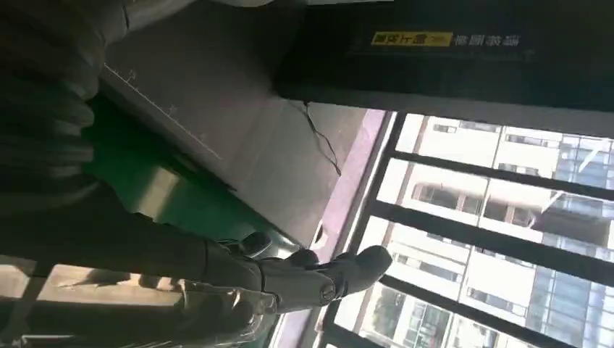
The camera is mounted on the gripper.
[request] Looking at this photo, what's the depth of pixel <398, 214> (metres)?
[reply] It's roughly 2.824m from the lens.
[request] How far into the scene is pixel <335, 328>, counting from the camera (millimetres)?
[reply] About 2497mm from the camera.
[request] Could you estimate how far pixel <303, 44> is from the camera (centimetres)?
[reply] Maybe 43.2cm.
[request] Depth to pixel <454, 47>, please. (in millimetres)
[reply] Roughly 330mm.
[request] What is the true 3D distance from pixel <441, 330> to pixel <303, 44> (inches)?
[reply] About 99.8in.
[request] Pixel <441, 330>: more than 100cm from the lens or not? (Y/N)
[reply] Y.
